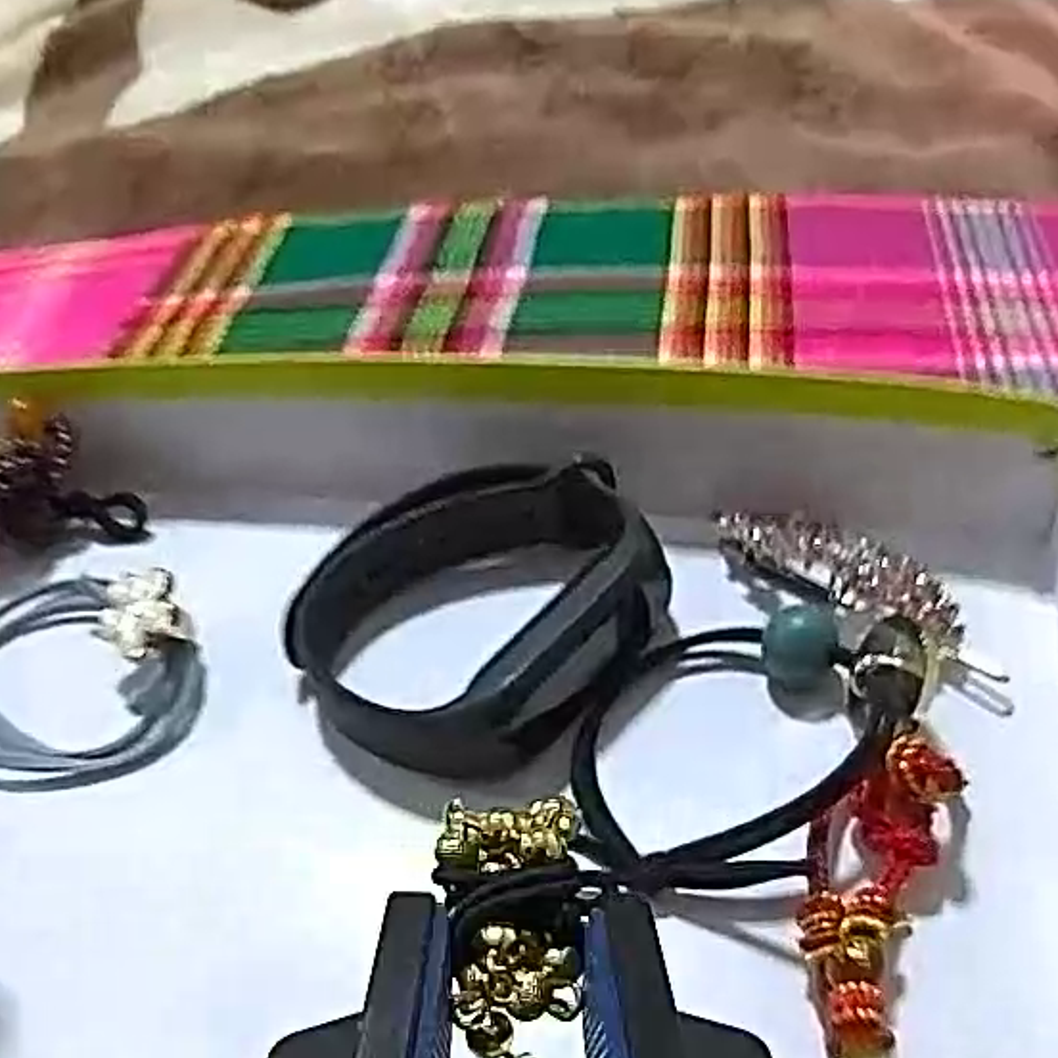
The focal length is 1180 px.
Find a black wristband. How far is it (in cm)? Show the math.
Location: (487, 514)
Endpoints: (329, 725), (633, 509)
Size in the image = √((633 − 329)² + (725 − 509)²) = 373 px
Actual size ≈ 6.5 cm
Depth = focal length × actual size / size in the image = 1180 × 6.5 / 373 = 20.6 cm
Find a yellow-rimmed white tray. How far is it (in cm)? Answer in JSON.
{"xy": [71, 980], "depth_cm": 17.4}
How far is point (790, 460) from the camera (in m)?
0.210
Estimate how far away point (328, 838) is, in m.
0.186
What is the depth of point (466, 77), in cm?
53.9
